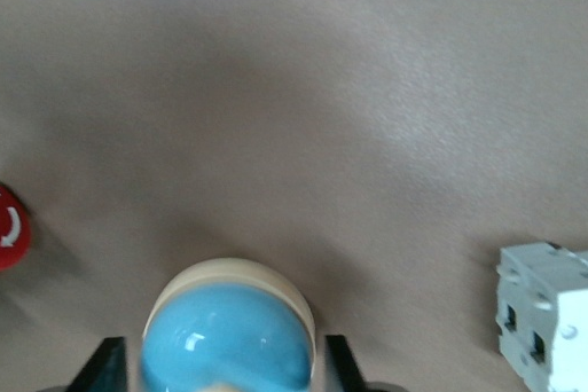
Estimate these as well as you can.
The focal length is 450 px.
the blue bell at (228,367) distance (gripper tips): 1.3 in
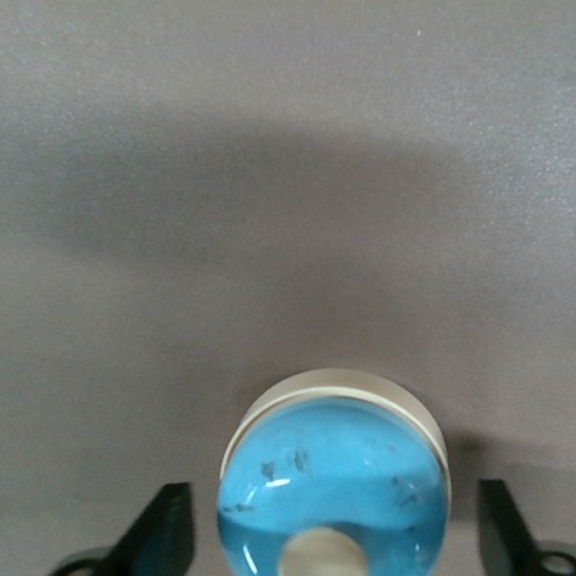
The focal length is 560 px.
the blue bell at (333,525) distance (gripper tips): 1.6 in
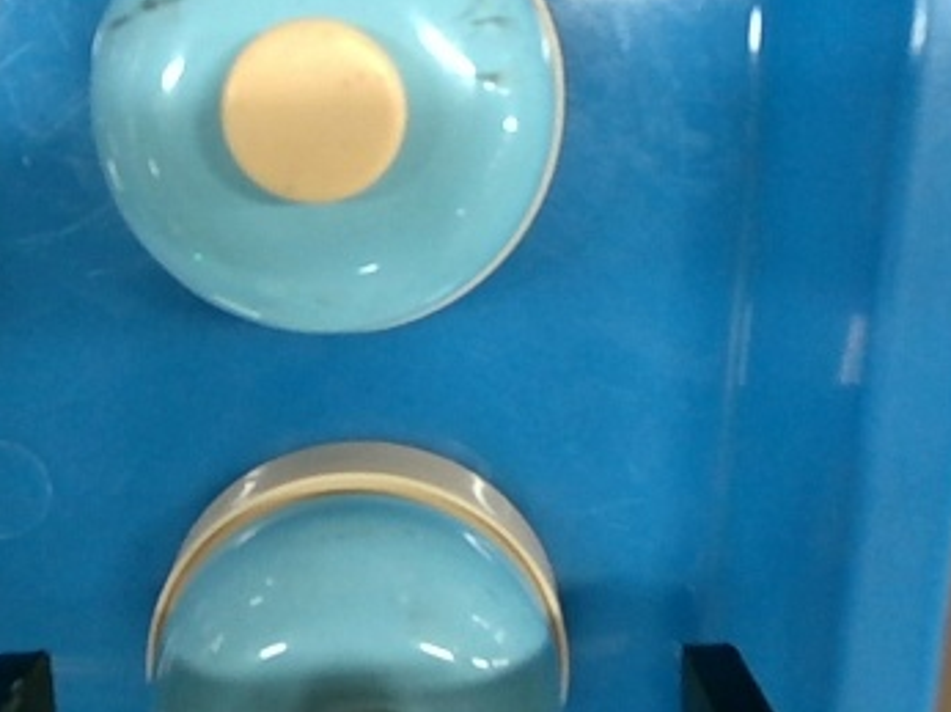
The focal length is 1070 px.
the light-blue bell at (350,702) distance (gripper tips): 1.2 in
